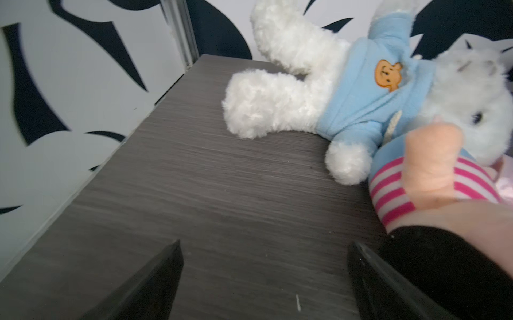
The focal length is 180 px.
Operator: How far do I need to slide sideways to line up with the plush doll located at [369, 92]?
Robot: right by 10.7 centimeters
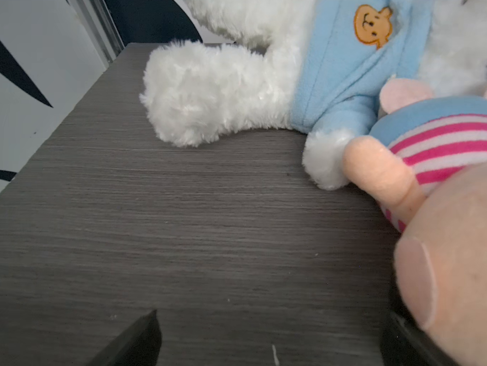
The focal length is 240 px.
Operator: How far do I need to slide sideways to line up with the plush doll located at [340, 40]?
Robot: right by 5.2 centimeters
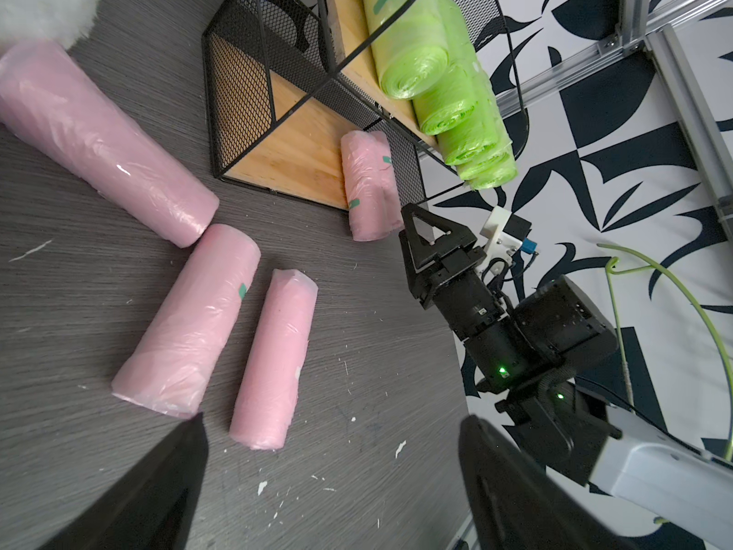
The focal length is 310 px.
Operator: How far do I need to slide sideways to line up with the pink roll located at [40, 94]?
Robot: left by 16.2 centimeters
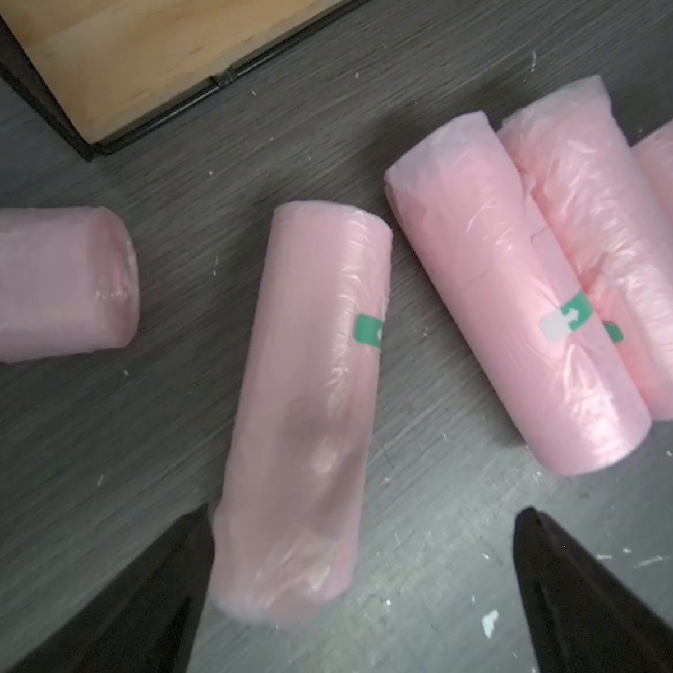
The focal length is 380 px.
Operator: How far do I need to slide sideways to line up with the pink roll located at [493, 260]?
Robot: right by 5.2 centimeters
